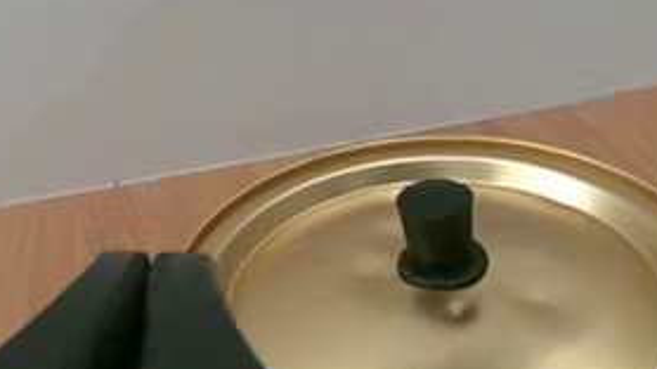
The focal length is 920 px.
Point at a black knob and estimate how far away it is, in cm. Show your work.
Location: (443, 259)
Endpoints: (443, 180), (443, 289)
Apparent size = 289 − 180 = 109 px
Actual size ≈ 3.2 cm
Depth = focal length × actual size ÷ apparent size = 920 × 3.2 ÷ 109 = 27.0 cm
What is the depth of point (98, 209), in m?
0.492
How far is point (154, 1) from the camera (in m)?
0.479
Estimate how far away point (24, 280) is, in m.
0.438
